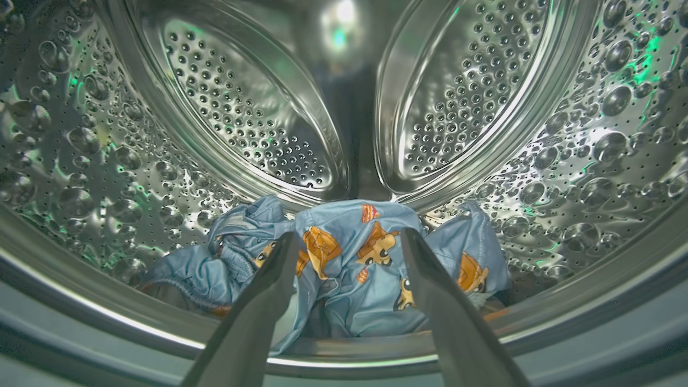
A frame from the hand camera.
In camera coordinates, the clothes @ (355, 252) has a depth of 8.8 inches.
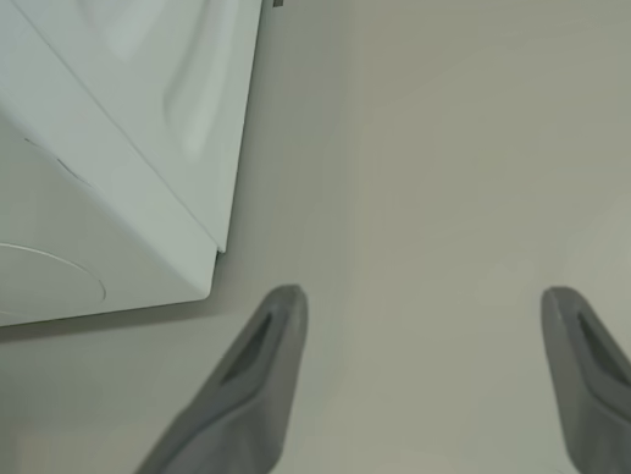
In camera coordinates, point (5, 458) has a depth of 18.9 inches.
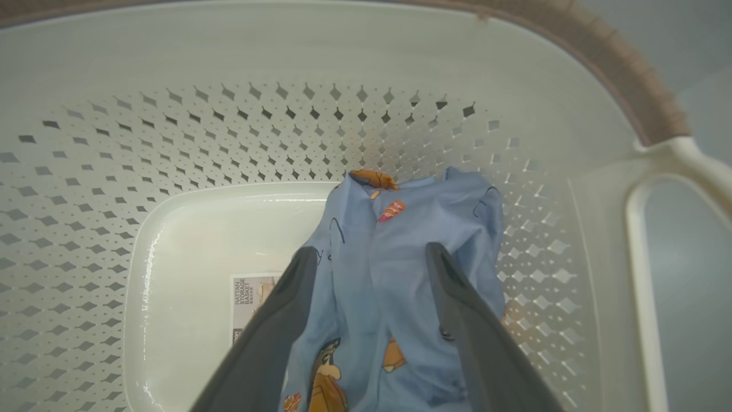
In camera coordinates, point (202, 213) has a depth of 7.7 inches.
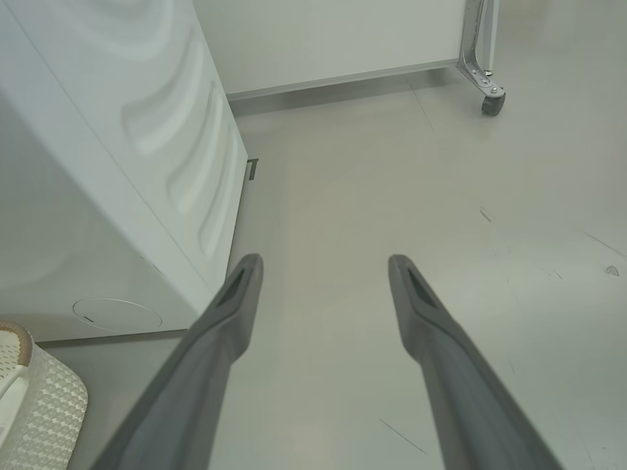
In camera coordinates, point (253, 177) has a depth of 32.5 inches.
